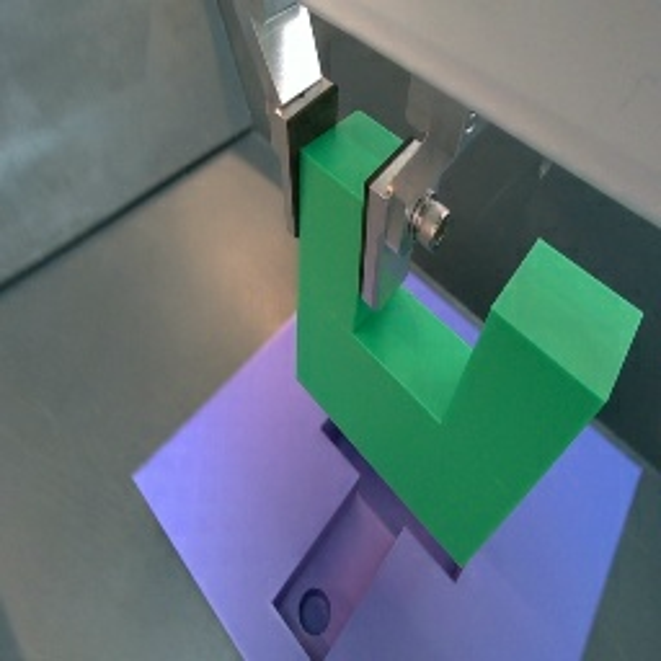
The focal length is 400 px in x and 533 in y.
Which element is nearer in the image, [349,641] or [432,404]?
[432,404]

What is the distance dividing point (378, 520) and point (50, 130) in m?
0.403

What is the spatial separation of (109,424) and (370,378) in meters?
0.243

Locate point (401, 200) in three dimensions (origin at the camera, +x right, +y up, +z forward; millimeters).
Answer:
(21, 26, 109)

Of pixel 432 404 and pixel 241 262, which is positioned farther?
pixel 241 262

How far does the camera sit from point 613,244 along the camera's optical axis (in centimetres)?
30.0

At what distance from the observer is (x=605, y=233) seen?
30.1 centimetres

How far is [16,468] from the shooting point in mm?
292

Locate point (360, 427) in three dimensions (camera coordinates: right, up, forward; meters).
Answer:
(0.017, -0.033, 0.184)

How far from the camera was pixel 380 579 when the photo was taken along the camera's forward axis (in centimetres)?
22.2

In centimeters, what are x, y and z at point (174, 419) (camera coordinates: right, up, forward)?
(-11.8, -5.3, 31.8)

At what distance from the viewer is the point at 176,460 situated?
0.808ft

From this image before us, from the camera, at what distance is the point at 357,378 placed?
16.7cm

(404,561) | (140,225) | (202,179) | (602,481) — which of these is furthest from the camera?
(202,179)

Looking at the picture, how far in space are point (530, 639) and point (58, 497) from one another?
1.016ft

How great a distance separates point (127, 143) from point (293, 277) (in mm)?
211

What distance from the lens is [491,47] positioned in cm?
6.7

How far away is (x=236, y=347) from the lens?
35.4 cm

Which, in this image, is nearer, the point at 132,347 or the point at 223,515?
the point at 223,515

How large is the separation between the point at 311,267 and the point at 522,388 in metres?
0.081

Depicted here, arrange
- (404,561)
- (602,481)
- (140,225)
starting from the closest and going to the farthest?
(404,561)
(602,481)
(140,225)

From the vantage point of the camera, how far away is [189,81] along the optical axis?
46.4 cm

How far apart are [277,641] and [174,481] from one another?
9.1 cm
